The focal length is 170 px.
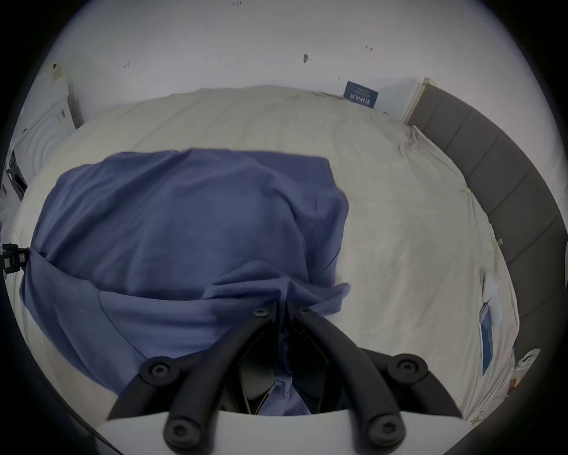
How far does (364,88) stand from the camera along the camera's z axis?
579 mm

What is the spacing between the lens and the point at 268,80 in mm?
581

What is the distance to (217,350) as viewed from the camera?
0.053 m

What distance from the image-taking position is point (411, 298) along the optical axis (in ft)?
0.455

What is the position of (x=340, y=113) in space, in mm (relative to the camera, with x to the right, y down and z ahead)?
(173, -349, 421)

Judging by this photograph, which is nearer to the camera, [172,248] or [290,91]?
[172,248]

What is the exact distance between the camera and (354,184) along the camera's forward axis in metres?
0.220

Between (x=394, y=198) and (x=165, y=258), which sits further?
(x=394, y=198)

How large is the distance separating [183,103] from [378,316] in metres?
0.681

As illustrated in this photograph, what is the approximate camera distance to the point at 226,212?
16.0 centimetres

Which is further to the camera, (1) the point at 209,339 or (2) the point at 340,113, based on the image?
(2) the point at 340,113

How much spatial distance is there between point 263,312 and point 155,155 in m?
0.236

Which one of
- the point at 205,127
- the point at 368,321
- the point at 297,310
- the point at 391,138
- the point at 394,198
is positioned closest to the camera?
the point at 297,310

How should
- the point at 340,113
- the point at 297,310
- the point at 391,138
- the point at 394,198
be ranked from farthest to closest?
the point at 340,113
the point at 391,138
the point at 394,198
the point at 297,310

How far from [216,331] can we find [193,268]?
0.183 feet

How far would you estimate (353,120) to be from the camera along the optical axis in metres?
0.405

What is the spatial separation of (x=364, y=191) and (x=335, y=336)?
8.07 inches

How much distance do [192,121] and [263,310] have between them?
0.387 metres

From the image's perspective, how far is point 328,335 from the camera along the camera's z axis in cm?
6.3

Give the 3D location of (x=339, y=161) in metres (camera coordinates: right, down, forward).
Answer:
(0.088, -0.106, 0.247)

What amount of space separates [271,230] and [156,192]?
0.144 meters

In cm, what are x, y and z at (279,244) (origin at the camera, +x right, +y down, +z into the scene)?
(-0.4, 1.4, 14.8)

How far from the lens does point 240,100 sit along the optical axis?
1.274ft
